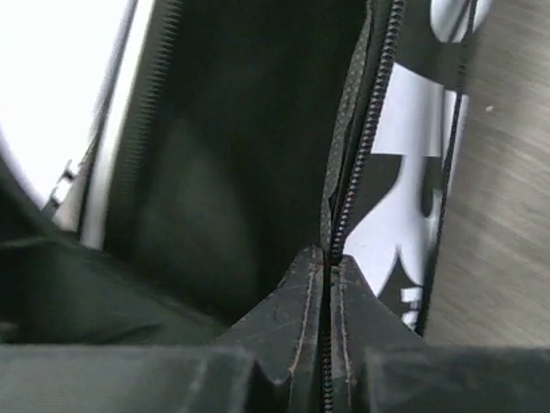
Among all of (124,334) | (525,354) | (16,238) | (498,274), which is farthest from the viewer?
(498,274)

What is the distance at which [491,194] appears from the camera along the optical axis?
0.901 ft

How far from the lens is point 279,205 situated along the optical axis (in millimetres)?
243

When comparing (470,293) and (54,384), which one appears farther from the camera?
(470,293)

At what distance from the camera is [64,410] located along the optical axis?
0.111ft

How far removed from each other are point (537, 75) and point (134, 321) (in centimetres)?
23.8

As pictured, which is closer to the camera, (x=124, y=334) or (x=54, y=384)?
(x=54, y=384)

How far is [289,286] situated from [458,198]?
198mm

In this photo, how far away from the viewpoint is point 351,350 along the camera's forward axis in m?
0.082

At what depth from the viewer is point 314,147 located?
24.2 centimetres

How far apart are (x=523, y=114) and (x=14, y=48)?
386mm

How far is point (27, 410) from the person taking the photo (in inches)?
1.34

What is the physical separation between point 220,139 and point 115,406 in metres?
0.202

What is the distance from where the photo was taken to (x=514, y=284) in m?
0.261

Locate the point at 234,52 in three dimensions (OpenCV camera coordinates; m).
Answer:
(-0.017, -0.065, 0.223)

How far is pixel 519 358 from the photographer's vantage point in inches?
1.30

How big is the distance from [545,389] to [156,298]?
6.25 inches

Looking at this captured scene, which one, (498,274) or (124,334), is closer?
(124,334)

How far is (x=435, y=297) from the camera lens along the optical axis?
0.283 m

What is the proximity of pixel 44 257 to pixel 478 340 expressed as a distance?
0.212 meters

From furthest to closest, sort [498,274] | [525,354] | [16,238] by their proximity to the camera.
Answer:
[498,274] > [16,238] > [525,354]

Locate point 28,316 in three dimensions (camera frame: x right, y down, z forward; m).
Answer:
(-0.072, 0.032, 0.162)

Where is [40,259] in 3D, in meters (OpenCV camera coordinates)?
(-0.068, 0.016, 0.161)
